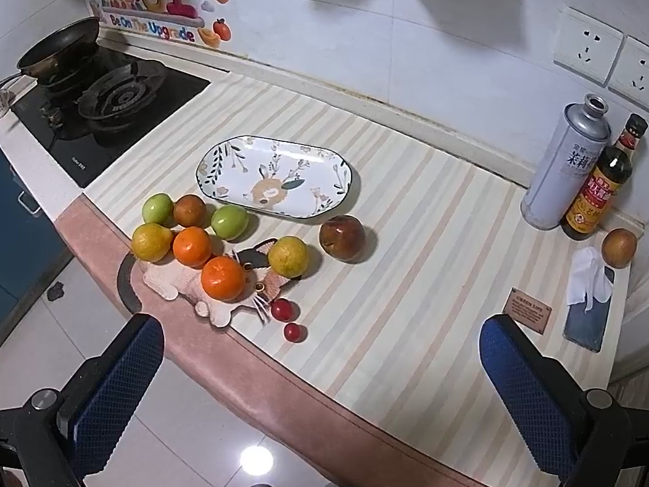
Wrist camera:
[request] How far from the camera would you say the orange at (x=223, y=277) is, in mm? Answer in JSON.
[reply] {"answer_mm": 514}
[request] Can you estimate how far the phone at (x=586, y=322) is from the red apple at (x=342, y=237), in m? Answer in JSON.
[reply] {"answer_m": 0.407}
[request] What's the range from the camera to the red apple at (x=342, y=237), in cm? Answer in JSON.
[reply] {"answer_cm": 53.3}
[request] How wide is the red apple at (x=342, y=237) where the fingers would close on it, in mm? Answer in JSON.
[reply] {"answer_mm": 70}
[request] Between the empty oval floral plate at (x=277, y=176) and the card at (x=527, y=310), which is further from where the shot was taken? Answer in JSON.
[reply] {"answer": "empty oval floral plate"}
